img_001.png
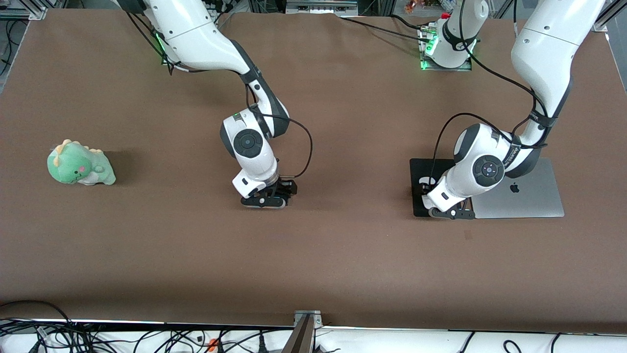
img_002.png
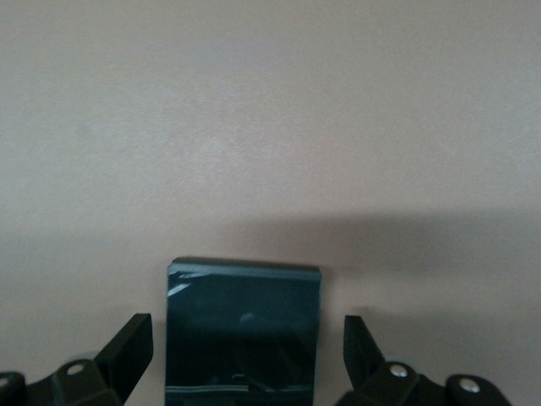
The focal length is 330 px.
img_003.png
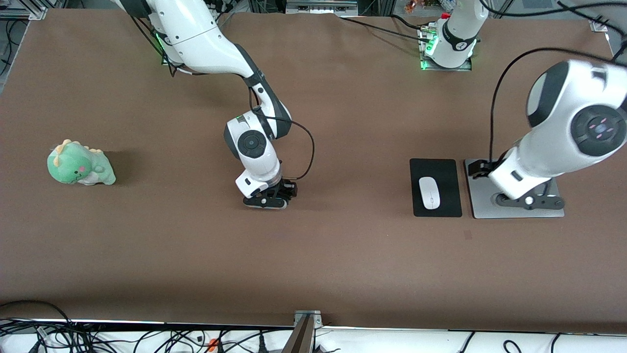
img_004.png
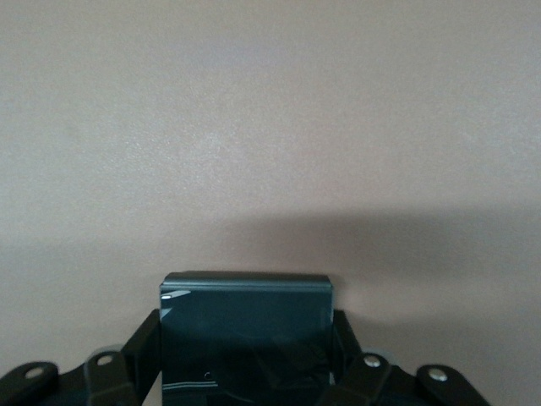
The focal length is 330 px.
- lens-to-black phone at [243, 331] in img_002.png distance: 15.0 centimetres
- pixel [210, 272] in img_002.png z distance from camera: 15.0 centimetres
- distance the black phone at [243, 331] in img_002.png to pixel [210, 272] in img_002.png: 3.1 centimetres
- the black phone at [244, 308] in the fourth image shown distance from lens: 13.4 centimetres
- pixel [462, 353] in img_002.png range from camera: 15.9 centimetres
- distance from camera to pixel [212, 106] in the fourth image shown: 15.1 centimetres
